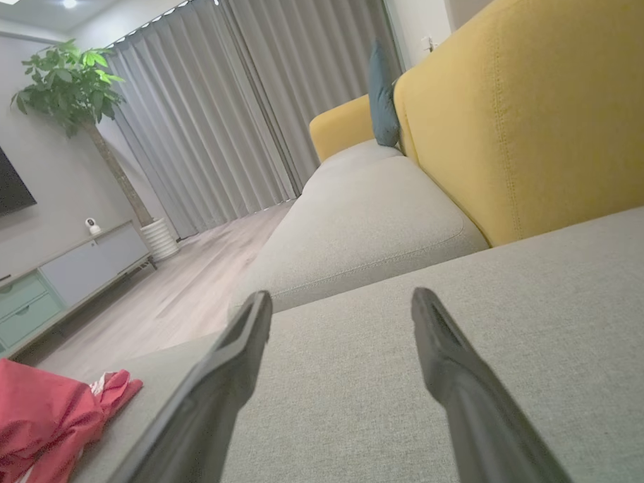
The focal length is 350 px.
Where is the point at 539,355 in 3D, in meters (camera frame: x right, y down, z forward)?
(0.167, 0.087, 0.251)

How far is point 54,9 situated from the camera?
3.212 m

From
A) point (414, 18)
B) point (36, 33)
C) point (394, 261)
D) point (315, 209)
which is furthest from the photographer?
point (36, 33)

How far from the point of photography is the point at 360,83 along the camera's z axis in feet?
11.600

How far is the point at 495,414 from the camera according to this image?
63 millimetres

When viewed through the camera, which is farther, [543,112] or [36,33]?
[36,33]

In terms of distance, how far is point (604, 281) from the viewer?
0.986 feet

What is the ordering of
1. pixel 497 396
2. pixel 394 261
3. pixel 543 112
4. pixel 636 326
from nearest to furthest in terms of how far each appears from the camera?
1. pixel 497 396
2. pixel 636 326
3. pixel 543 112
4. pixel 394 261

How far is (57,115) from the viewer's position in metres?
3.100

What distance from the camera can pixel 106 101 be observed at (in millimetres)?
3114

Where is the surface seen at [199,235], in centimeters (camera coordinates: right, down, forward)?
(-137.0, -6.4, 400.6)

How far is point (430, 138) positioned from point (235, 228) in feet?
9.278

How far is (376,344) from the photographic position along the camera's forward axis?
0.340 m

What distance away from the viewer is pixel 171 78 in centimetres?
372.5

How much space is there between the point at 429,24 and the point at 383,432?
225.1 centimetres

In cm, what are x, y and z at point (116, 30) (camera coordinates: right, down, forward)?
(-201.8, -206.7, 361.4)

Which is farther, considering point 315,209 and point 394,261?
point 315,209

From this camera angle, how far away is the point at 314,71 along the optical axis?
11.636 feet

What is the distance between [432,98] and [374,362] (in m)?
0.765

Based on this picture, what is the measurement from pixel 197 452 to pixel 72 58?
3893mm

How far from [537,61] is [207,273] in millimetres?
2282

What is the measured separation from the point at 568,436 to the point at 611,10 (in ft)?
1.760

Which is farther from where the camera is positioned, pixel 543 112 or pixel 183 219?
pixel 183 219
